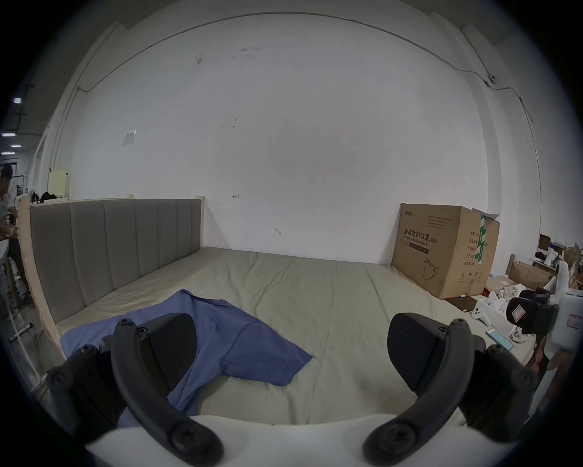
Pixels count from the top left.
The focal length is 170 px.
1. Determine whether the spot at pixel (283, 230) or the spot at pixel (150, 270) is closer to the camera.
the spot at pixel (150, 270)
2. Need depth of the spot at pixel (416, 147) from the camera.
42.5 inches
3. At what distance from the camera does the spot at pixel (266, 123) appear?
43.6 inches
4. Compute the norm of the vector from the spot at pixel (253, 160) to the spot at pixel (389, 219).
43.9 inches
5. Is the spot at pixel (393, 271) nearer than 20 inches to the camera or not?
no
